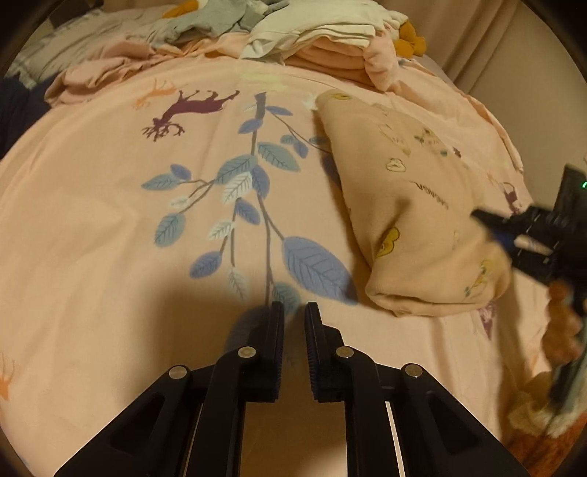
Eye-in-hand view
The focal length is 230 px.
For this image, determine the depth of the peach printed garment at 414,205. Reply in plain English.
About 4.8 inches from the camera.
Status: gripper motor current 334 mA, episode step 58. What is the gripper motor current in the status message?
The gripper motor current is 334 mA.
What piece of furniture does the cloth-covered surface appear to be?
Bed
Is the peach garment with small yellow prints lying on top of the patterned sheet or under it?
On
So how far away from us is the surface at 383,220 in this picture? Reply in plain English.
The depth is 5.2 inches.
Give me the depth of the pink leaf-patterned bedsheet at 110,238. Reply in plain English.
Approximately 4.5 inches.
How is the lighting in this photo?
The lighting is warm and rather dim, with soft shadows on the sheet.
